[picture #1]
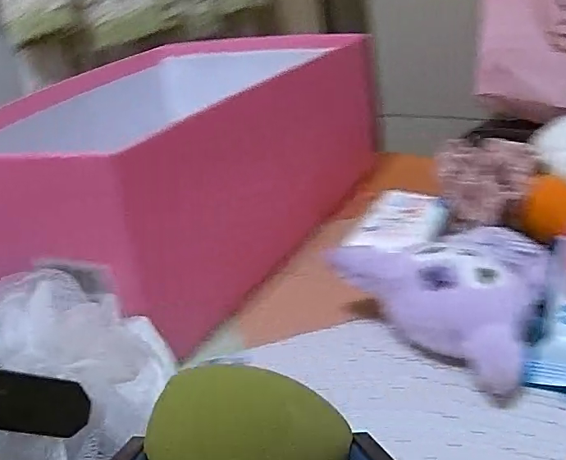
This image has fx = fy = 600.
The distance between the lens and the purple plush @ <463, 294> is 257mm.
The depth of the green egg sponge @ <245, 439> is 126mm.
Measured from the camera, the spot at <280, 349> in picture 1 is 292mm away.
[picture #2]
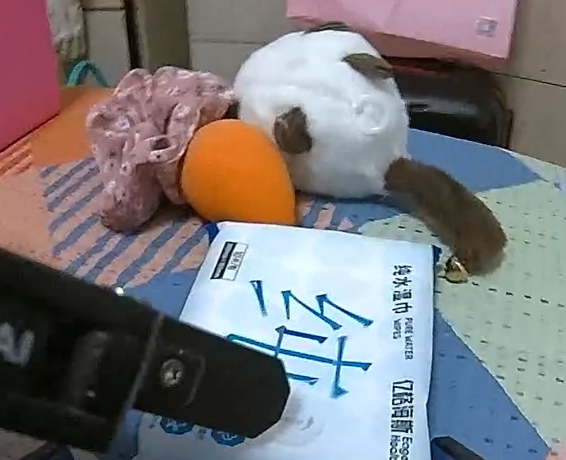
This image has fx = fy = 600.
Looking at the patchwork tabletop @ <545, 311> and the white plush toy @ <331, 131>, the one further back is the white plush toy.
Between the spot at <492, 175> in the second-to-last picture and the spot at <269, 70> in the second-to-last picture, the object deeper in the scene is the spot at <269, 70> in the second-to-last picture.
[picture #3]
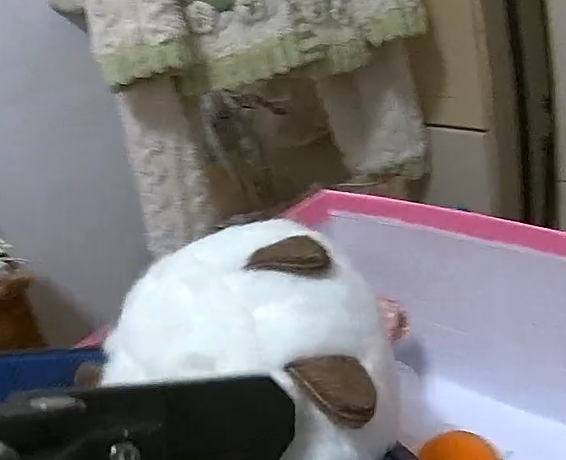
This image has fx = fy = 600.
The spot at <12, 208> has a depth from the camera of 1343mm.
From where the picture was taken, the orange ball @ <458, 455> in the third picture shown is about 221mm away.
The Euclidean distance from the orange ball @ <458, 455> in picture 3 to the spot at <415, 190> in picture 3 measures 1111mm.
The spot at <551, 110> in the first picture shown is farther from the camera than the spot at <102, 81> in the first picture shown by 415mm.
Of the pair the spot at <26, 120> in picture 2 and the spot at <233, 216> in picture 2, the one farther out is the spot at <26, 120> in picture 2.
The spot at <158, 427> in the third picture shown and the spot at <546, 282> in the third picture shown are 225mm apart.
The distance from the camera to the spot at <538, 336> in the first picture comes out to 258mm.
